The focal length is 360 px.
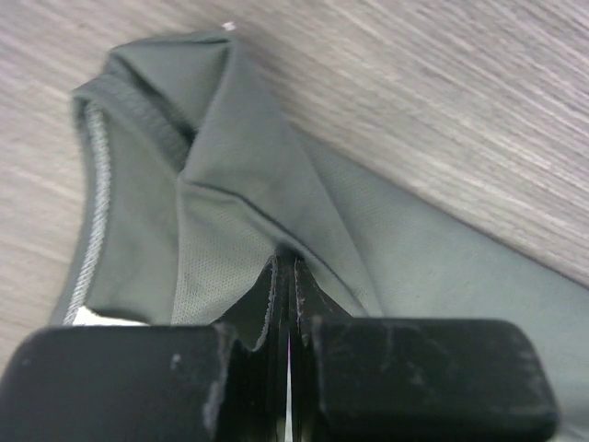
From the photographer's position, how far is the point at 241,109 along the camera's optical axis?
0.134 metres

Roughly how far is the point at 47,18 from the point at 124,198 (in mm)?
66

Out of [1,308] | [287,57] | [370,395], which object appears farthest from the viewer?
[1,308]

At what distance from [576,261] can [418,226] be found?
79mm

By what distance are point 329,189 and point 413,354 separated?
118 millimetres

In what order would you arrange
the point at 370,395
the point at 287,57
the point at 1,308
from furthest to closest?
the point at 1,308 → the point at 287,57 → the point at 370,395

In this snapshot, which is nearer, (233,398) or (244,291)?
(233,398)

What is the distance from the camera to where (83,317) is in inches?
6.35

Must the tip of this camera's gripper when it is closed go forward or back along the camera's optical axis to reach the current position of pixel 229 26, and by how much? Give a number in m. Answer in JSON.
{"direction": "back", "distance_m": 0.025}

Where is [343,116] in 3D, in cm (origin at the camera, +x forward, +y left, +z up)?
(13.7, -1.8, 4.0)

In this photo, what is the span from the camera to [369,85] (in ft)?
0.437

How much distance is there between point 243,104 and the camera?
13.4 cm

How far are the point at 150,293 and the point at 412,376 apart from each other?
15.4cm

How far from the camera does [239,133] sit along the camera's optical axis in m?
0.137

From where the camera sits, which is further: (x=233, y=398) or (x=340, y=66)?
(x=340, y=66)

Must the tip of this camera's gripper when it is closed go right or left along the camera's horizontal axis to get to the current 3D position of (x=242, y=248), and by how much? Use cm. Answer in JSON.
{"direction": "left", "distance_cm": 1.9}

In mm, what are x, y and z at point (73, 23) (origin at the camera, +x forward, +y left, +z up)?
(122, 76, 68)

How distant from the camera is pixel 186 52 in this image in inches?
4.91

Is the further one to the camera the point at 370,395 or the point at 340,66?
the point at 340,66

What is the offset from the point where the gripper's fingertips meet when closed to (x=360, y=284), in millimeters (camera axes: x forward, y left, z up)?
(15, -33, -9)

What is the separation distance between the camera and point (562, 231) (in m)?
0.159

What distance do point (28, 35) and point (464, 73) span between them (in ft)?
0.507

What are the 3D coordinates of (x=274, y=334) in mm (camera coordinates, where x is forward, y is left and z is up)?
(75, 4, -23)

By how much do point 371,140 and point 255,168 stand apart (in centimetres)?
4.7

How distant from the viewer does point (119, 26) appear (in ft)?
0.402

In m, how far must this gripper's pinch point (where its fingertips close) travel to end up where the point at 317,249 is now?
0.017

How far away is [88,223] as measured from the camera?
0.146 meters
